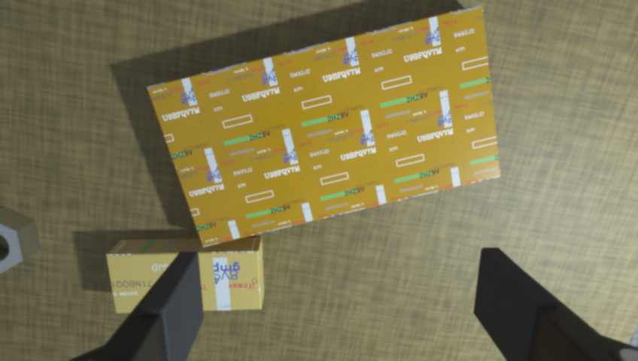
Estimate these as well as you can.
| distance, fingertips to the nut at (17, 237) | 0.262 m |
